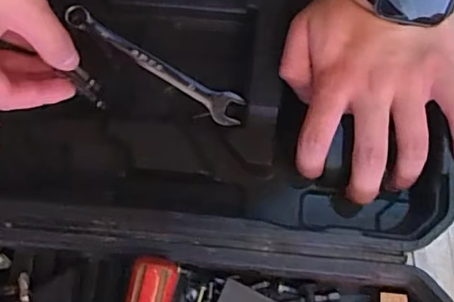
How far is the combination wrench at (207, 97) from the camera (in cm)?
41.0
